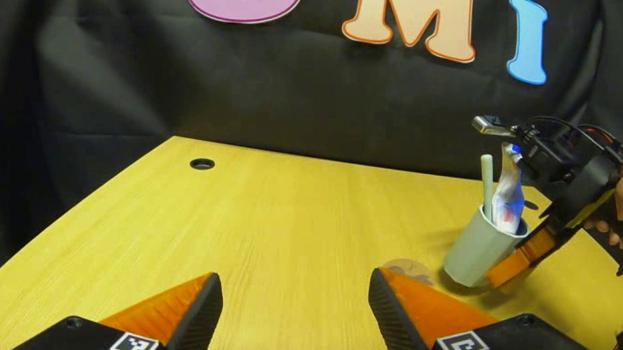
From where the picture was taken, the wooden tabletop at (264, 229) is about 16.6 in away.
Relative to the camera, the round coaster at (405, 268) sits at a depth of 15.0 in.
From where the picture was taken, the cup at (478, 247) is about 12.0 in away.
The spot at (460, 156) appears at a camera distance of 28.8 in.
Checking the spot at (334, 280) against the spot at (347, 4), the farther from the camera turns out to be the spot at (347, 4).
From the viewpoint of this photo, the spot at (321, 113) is 25.2 in away.
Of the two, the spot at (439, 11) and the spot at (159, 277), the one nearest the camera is the spot at (159, 277).
